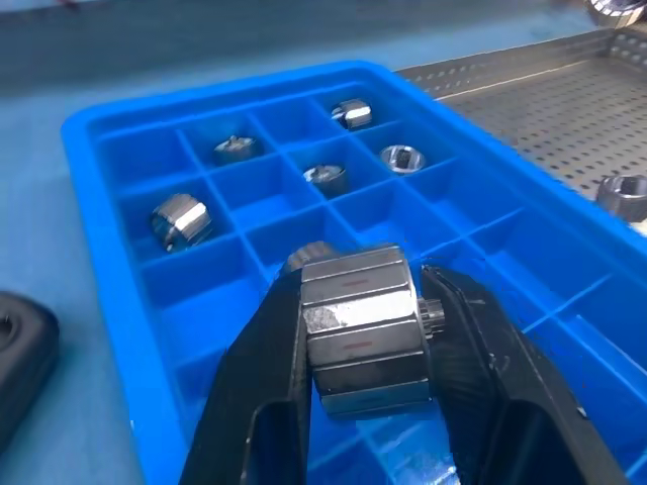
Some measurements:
**Is point (451, 386) nearer to the camera than point (389, 181), or the other way round?
Options: point (451, 386) | point (389, 181)**
point (451, 386)

**Given point (98, 378) and point (6, 226), return the one farther from the camera.
Options: point (6, 226) | point (98, 378)**
point (6, 226)

**Determine whether point (409, 336) is positioned farther from the camera than point (518, 144).
Options: Yes | No**
No

**how far between point (389, 181) and point (495, 155)
Options: 4.1 cm | 6.2 cm | 9.2 cm | 13.8 cm**
6.2 cm

**What's the camera's distance to point (495, 155)?
Options: 13.7 cm | 37.4 cm | 22.6 cm**
22.6 cm

**Point (409, 336) to point (451, 386), how far?**
1.1 cm.

